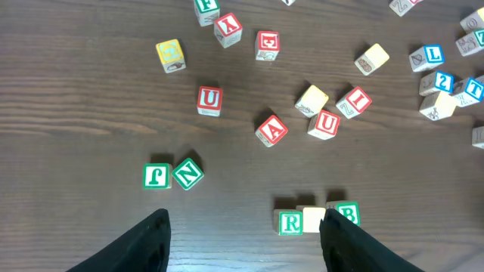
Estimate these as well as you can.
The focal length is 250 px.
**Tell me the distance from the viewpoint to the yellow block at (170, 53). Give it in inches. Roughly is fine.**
The yellow block at (170, 53) sits about 13 inches away.

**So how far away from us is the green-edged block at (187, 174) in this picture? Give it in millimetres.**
About 300 millimetres.

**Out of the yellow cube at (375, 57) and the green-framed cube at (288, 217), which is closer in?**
It looks like the green-framed cube is nearer.

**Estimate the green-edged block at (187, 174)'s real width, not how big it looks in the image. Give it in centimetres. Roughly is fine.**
It measures about 3 centimetres.

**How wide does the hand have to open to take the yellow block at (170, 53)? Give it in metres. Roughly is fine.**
Roughly 0.03 metres.

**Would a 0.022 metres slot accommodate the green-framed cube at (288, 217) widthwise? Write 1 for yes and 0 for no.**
0

